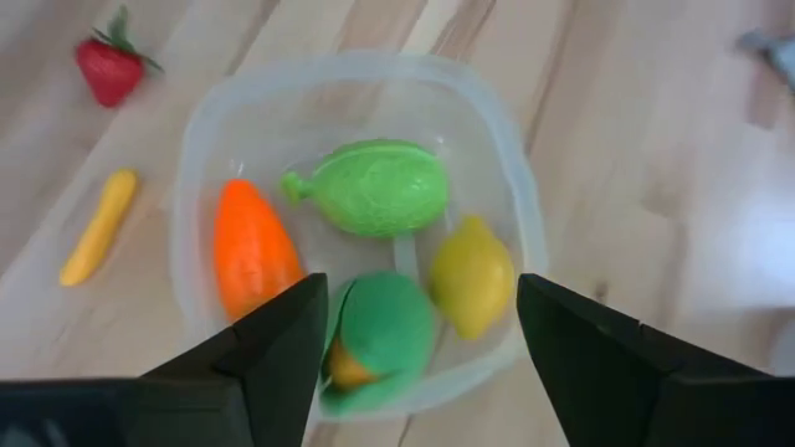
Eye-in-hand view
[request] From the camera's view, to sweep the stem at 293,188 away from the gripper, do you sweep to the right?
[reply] No.
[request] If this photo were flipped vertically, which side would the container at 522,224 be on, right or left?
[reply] Right.
